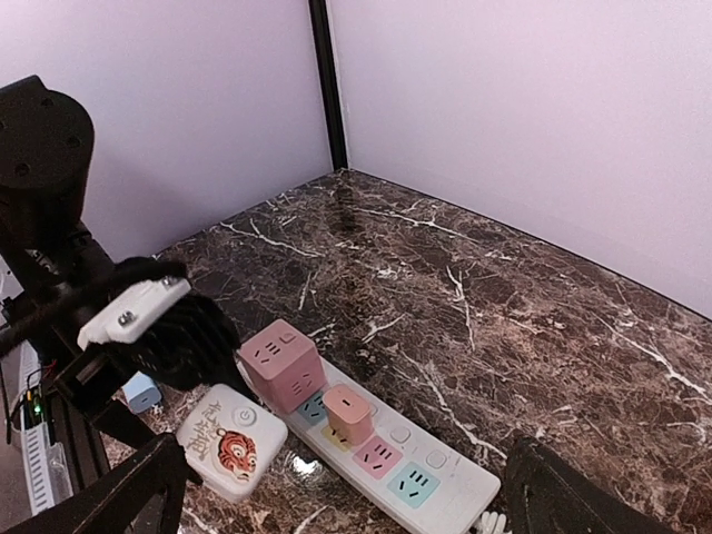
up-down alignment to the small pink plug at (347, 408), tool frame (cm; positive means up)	-15.4
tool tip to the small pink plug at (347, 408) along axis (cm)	16.5
